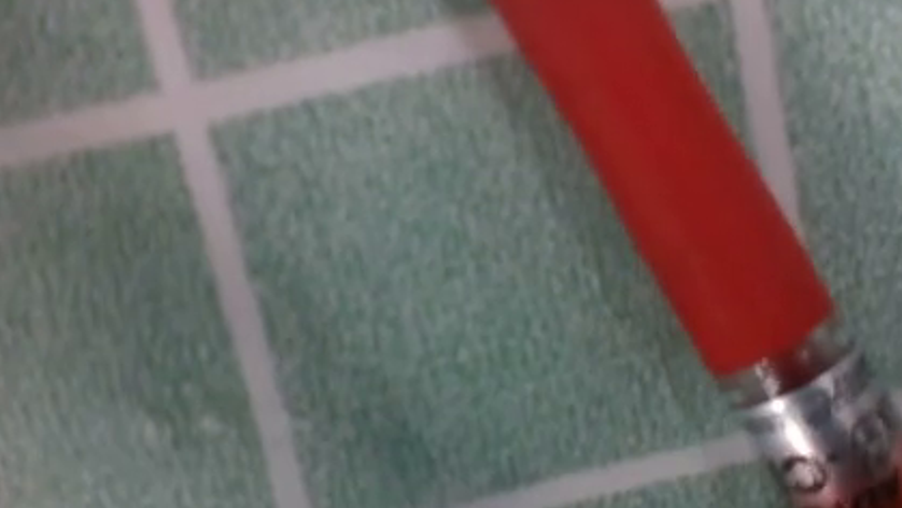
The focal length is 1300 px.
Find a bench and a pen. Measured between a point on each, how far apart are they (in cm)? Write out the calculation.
Bench: at (72, 407), depth ≈ 10.5 cm
Pen: at (674, 190), depth ≈ 9.8 cm
Gap in the image plane ≈ 5.0 cm
Depth gap = 10.5 − 9.8 = 0.7 cm
Distance = √(gap in the image plane² + depth gap²) = √(5.0² + 0.7²) = 5.0 cm
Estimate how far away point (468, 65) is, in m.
0.102
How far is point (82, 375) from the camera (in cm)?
10.4
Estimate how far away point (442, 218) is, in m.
0.104
